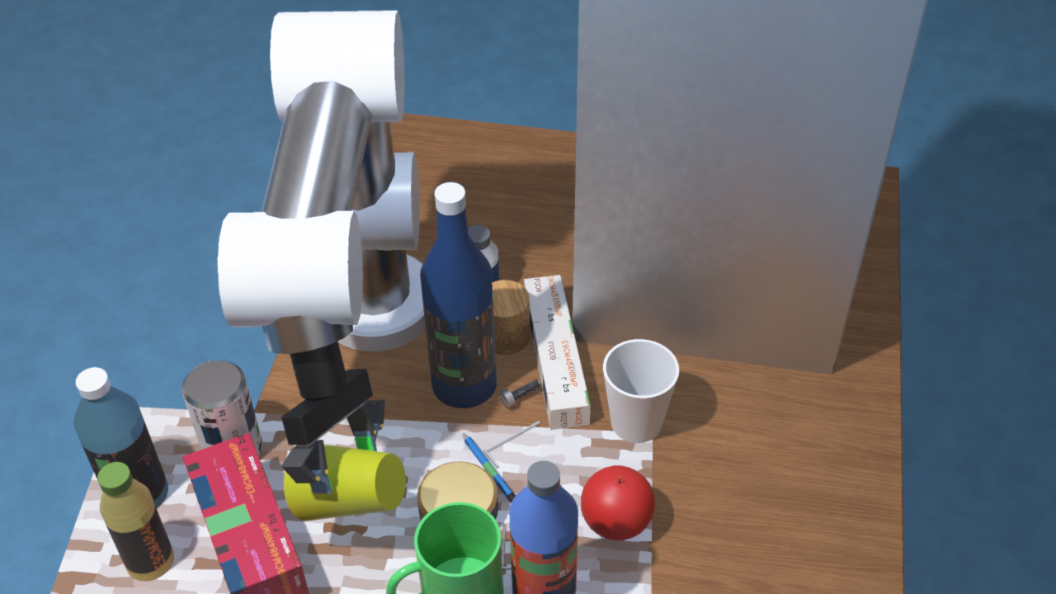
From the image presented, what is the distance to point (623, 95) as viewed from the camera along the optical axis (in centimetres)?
127.7

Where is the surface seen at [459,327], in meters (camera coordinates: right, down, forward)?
(-0.073, 0.033, 1.392)

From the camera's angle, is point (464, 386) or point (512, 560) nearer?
point (512, 560)

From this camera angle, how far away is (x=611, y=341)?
1.549m

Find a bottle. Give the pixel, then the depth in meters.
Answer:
[116,432], 1.300 meters

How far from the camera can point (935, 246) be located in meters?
2.700

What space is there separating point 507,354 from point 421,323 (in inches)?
4.31

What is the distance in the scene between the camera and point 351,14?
128.1cm

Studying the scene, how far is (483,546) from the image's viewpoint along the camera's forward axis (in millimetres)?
1329

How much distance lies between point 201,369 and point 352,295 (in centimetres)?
25.4

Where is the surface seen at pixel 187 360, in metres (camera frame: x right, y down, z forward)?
(-0.656, 0.122, 2.516)

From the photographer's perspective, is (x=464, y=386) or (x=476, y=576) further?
(x=464, y=386)

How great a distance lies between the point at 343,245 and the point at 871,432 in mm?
648

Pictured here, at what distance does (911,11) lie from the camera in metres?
1.152

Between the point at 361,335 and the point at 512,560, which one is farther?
the point at 361,335

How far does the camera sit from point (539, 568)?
124.1 centimetres

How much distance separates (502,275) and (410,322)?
15.4 cm

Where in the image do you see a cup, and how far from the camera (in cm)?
(351, 485), 126.5 cm

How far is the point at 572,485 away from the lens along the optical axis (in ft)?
4.664
